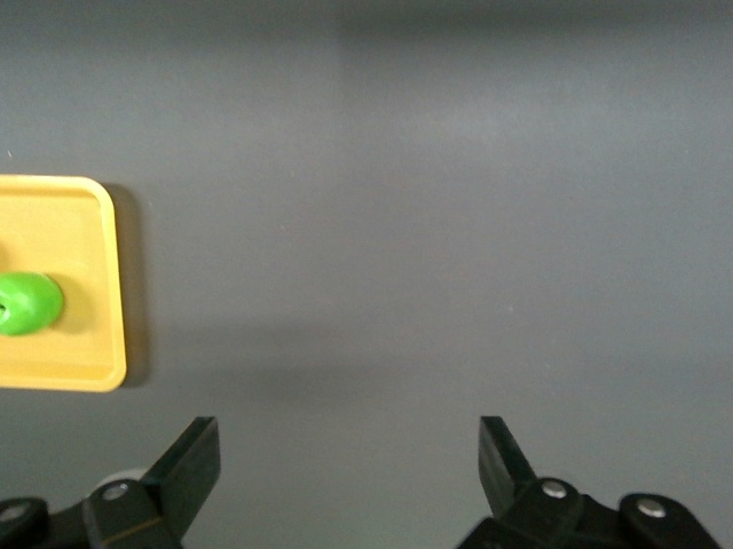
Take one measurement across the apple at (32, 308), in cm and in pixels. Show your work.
Physical span ≈ 7.2 cm
Edge pixels: (32, 272), (32, 332)
Apparent span = 332 - 272 = 60 px
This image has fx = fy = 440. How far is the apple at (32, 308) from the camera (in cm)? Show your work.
Depth = focal length · physical span / apparent span = 440 · 7.2 / 60 = 52.8 cm
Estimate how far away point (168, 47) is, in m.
0.505
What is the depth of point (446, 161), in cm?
51.1
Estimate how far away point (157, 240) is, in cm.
54.6
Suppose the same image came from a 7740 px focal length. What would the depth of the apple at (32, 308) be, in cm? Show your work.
Depth = focal length · physical span / apparent span = 7740 · 7.2 / 60 = 928.8 cm
